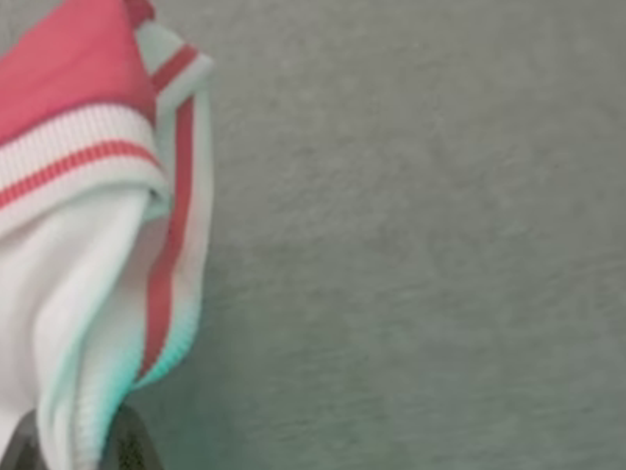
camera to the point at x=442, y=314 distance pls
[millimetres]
180
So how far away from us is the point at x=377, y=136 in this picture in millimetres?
209
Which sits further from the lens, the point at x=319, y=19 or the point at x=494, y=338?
point at x=319, y=19
